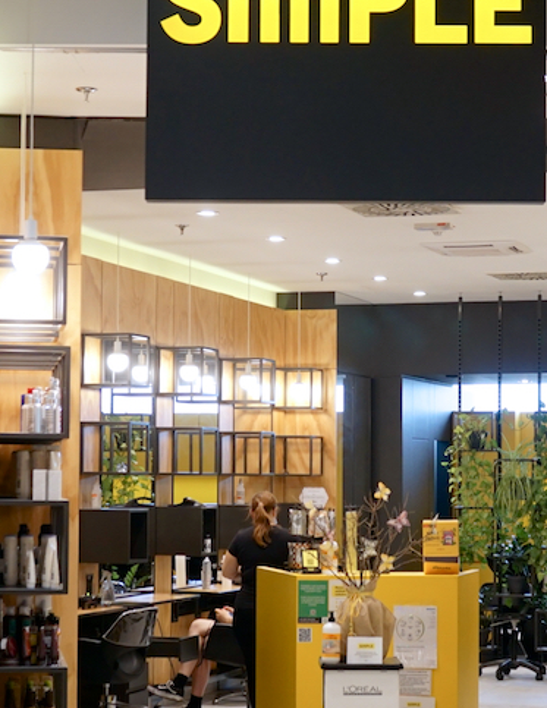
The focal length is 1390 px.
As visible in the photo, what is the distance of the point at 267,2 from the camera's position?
4364 millimetres

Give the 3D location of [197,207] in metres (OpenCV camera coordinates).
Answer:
(-0.57, -1.09, 10.48)

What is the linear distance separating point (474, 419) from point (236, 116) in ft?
34.6

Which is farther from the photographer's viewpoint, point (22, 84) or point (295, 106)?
point (22, 84)

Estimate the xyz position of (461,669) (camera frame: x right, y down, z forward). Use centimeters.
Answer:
(97, 163, 712)

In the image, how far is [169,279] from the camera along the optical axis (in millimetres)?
12739

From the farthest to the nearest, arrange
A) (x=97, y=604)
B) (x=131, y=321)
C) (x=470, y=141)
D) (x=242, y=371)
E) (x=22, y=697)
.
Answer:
1. (x=242, y=371)
2. (x=131, y=321)
3. (x=97, y=604)
4. (x=22, y=697)
5. (x=470, y=141)

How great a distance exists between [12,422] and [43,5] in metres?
1.87

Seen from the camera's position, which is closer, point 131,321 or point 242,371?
point 131,321

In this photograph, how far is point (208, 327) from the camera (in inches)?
520

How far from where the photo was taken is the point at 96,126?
8220 mm

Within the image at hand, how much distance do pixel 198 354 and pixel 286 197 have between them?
800 cm

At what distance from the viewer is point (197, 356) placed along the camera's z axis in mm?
12224

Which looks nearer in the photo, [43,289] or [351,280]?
[43,289]

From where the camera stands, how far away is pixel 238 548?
918 centimetres

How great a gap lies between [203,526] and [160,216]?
2.43m

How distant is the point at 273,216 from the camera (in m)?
10.8

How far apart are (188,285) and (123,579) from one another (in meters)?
3.14

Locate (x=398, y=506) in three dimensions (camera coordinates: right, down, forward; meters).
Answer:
(1.46, 1.78, 16.21)

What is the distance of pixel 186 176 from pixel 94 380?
6.68 m

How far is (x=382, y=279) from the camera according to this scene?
1451cm

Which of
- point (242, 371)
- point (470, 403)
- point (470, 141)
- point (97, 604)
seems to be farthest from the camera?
point (470, 403)

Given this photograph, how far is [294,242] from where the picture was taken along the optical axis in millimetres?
12086
